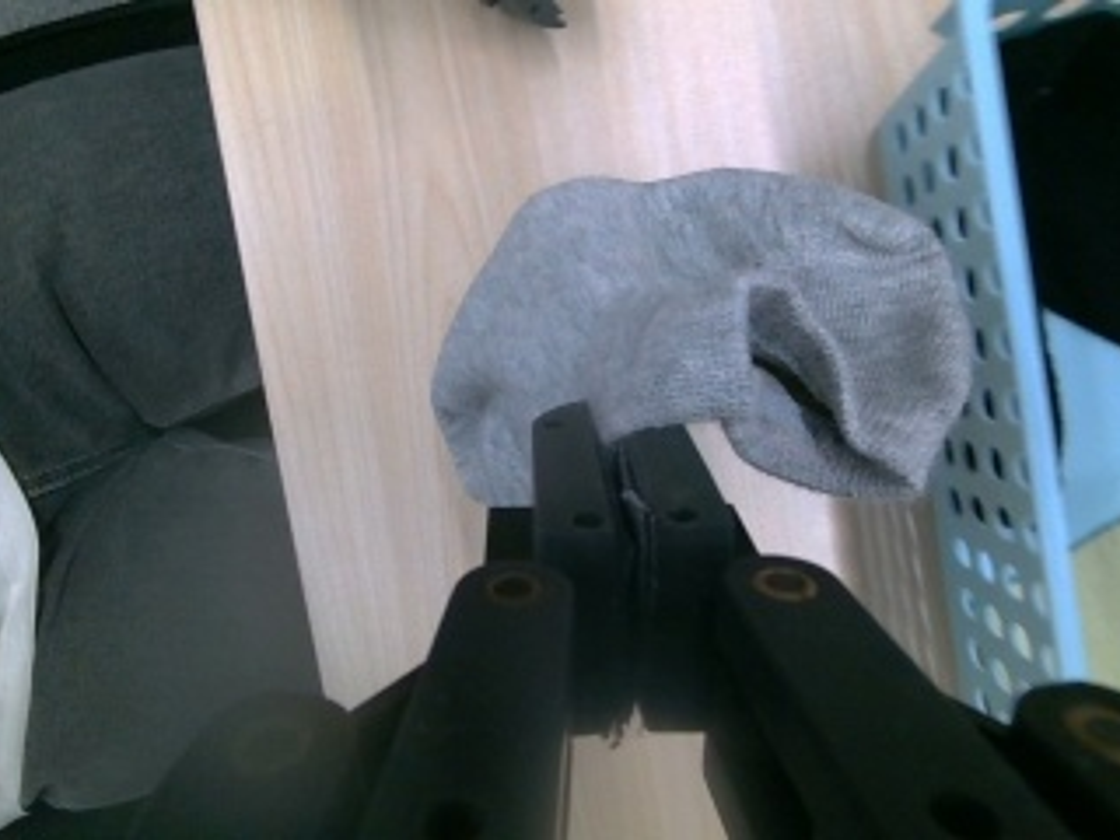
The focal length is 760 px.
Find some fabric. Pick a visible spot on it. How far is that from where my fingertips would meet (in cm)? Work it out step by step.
Where the fingertips would meet: pixel (594, 463), depth ≈ 11.2 cm
Fabric: pixel (43, 204), depth ≈ 34.7 cm
Forward = object depth − fingertip depth = 34.7 − 11.2 = 23.5 cm
Right of the fingertips ≈ -23.4 cm
Down from the fingertips ≈ -10.5 cm
Straight-line distance = √(forward² + right² + down²) = √(23.5² + (-23.4)² + (-10.5)²) = 34.8 cm
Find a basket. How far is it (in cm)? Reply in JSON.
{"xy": [1027, 498], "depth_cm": 16.9}
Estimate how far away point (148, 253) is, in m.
0.36
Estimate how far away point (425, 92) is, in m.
0.25
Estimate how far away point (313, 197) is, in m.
0.26
